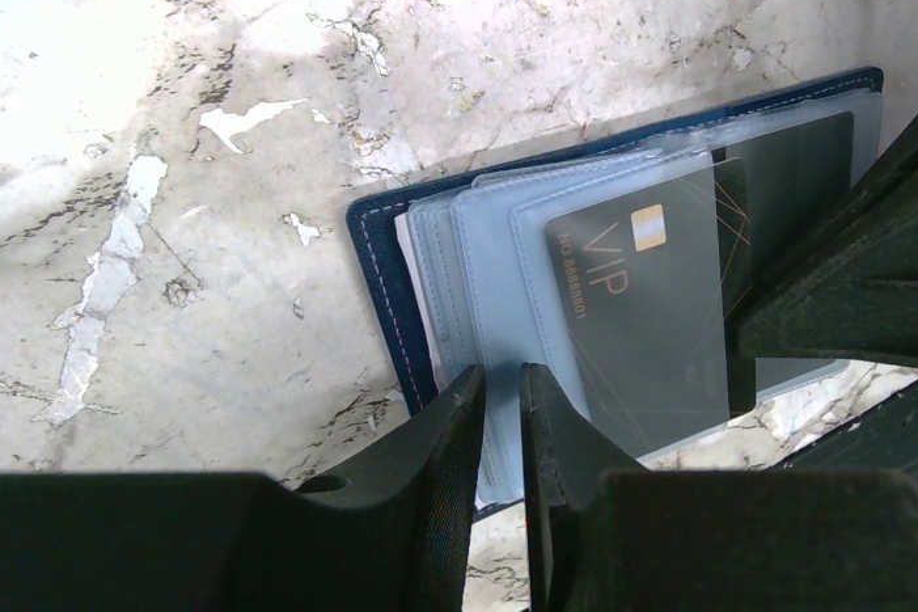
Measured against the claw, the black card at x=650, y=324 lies right.
